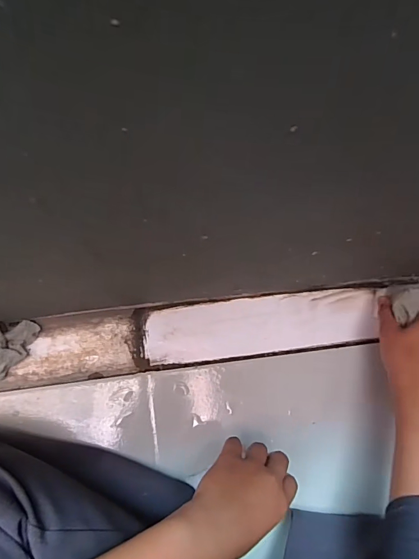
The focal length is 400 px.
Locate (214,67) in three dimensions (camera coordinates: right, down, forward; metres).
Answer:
(0.005, -0.216, 0.462)

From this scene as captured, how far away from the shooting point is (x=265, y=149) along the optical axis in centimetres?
48.1

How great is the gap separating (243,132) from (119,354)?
0.283m

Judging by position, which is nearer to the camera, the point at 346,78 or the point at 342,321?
the point at 346,78

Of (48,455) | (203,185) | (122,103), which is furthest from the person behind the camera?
(203,185)

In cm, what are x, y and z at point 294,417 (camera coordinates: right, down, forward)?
(9.8, 16.0, 44.9)

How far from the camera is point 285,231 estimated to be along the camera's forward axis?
19.13 inches

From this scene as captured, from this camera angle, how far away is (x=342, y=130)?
458mm

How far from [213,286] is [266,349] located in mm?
97

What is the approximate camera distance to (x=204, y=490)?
302 mm

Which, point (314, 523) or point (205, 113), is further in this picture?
point (205, 113)

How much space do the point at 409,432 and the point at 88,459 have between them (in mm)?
315

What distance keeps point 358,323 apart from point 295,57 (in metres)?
0.297

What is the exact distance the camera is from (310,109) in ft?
1.527

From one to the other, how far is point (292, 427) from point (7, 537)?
0.302 m

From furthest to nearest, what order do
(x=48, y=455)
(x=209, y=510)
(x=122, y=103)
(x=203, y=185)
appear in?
(x=203, y=185) → (x=122, y=103) → (x=48, y=455) → (x=209, y=510)

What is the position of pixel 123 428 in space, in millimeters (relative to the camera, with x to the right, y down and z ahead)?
(-93, 161, 415)

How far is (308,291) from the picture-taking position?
1.627 ft

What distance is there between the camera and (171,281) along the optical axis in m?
0.472

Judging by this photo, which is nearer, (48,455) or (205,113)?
(48,455)

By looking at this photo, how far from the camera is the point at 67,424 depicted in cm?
40.3

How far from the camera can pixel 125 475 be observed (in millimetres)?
394

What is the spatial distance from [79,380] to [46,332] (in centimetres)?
6.4
